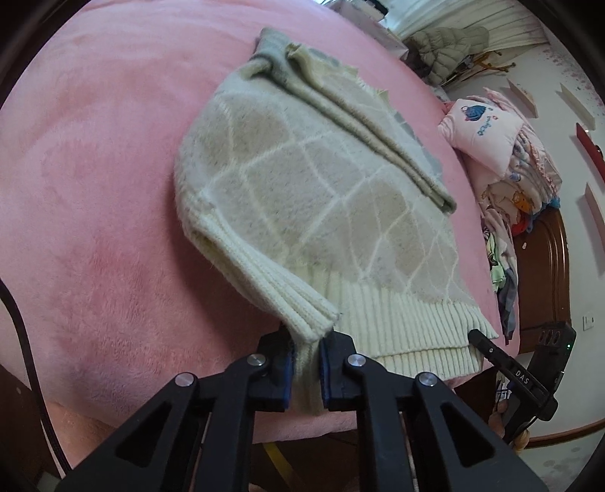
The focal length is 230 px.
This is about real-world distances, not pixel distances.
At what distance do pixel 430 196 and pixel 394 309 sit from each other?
0.257m

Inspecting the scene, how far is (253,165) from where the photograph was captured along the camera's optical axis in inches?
5.95

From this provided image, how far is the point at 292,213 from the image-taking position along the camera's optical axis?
154 mm

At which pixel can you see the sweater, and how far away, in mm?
(314, 197), 169 mm

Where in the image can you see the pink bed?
(95, 227)

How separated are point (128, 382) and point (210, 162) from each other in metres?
0.131

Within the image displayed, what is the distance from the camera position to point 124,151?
0.101 m

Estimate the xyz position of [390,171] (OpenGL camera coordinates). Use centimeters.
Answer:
(11.6, 11.2, -27.3)

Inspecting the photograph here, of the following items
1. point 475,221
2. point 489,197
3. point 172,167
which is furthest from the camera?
point 489,197

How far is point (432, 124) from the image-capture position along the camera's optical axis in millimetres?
711

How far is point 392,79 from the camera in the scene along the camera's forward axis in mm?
590

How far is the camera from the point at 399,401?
0.064 m

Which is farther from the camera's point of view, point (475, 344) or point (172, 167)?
point (475, 344)

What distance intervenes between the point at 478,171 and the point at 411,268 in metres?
0.940

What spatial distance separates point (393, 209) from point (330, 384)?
226 millimetres

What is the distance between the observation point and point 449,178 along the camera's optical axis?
1.888ft

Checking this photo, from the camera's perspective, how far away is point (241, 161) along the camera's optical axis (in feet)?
0.475

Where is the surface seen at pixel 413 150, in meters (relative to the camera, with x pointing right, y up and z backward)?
(0.193, 0.185, -0.338)

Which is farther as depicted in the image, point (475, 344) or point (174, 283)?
point (475, 344)
